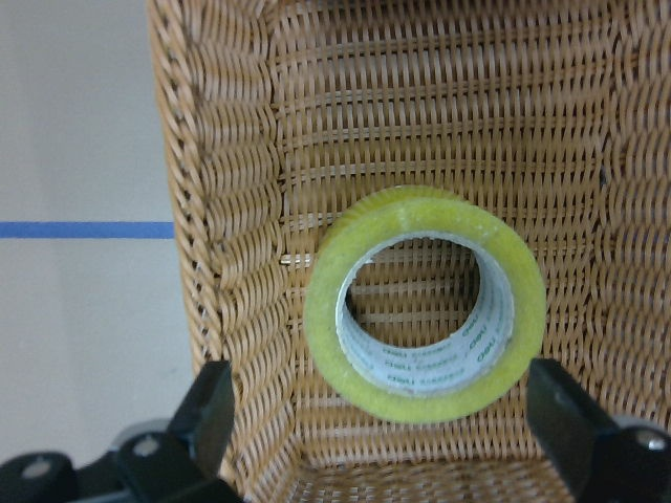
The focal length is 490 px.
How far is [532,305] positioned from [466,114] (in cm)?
10.2

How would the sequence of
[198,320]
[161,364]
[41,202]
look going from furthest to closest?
[161,364] > [41,202] > [198,320]

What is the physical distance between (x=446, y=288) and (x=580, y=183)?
0.294 feet

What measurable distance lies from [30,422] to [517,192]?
32.8cm

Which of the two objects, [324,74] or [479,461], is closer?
[324,74]

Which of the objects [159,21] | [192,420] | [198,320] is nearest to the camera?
[192,420]

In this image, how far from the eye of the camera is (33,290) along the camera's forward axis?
28.8 cm

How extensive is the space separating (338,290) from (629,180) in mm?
158

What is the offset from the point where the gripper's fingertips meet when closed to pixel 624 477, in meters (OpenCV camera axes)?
(0.037, 0.001, -0.074)

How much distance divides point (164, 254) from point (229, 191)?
7.4cm

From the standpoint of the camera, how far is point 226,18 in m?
0.227

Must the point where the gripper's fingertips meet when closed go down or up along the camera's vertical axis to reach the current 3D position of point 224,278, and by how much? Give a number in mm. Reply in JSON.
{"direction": "up", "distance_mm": 25}

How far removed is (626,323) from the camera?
0.257m

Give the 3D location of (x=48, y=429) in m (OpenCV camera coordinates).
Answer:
(-0.189, 0.115, 0.312)

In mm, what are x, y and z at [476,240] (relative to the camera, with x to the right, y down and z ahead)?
(58, -4, 216)

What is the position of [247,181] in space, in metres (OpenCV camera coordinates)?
(-0.048, -0.034, 0.244)

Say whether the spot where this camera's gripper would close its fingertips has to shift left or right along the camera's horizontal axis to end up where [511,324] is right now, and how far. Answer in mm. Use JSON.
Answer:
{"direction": "right", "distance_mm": 66}

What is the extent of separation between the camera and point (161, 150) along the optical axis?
10.46 inches

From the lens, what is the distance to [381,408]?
23.7cm

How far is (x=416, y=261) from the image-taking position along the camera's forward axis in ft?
0.886

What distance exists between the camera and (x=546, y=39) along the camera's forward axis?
244 millimetres

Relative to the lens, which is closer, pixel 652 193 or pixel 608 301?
pixel 652 193

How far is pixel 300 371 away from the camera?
0.288m

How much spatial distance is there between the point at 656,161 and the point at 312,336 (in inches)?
7.22

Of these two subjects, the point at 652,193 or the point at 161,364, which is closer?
the point at 652,193

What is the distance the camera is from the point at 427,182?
0.261m

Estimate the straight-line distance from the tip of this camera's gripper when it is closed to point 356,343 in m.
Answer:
0.093
